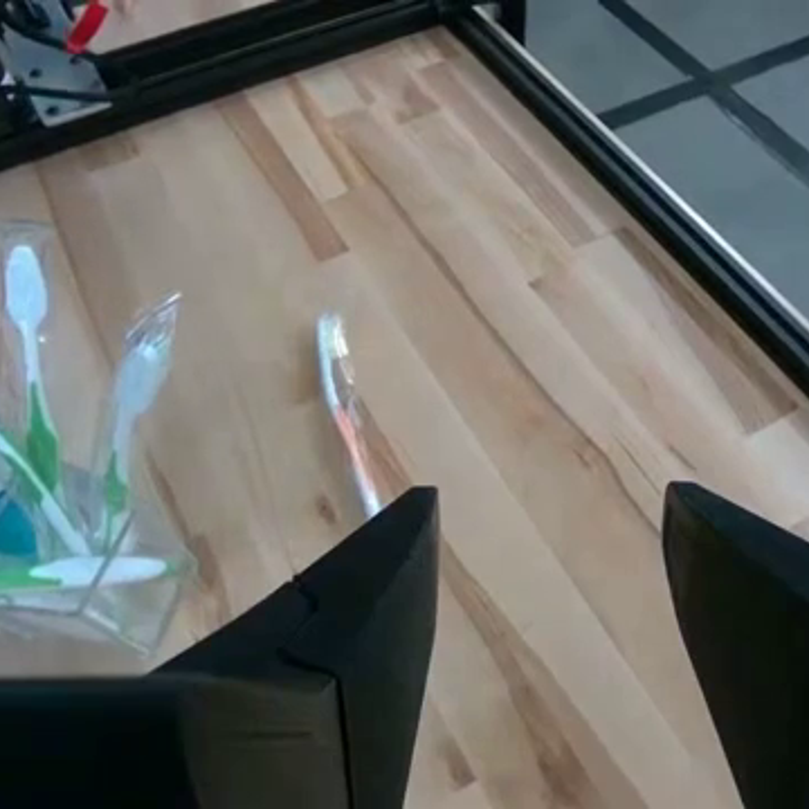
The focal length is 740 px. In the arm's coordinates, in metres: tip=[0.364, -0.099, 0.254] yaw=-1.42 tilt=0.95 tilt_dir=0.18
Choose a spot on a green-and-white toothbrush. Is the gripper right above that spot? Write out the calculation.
Green-and-white toothbrush: pixel (28, 295)
Spot straight below the gripper: (537, 770)
Offset right in the image ≈ -0.196 m
Offset up in the image ≈ 0.143 m
Image right, in the arm's axes = (cos(yaw), sin(yaw)) = (cos(-1.42), sin(-1.42)) = (0.150, -0.989)
Image up, in the arm's axes = (-sin(yaw), cos(yaw)) = (0.989, 0.150)
Move = offset right × image right + offset up × image up = -0.196 × (0.150, -0.989) + 0.143 × (0.989, 0.150) = (0.112, 0.215) m
Target = tip + move = (0.364, -0.099) + (0.112, 0.215) = (0.476, 0.116) m
Distance to move = √(0.112² + 0.215²) = 0.242 m
Lined up (within 0.02 m)? 0.242 ≥ 0.02, so no
